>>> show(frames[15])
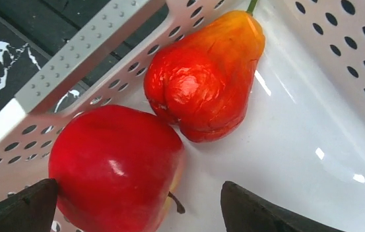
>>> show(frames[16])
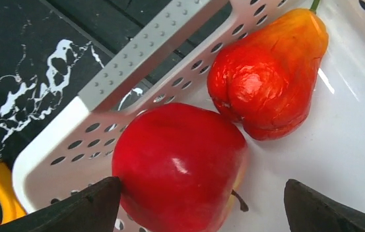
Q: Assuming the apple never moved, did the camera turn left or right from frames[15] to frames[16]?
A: left
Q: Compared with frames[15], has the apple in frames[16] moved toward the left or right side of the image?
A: right
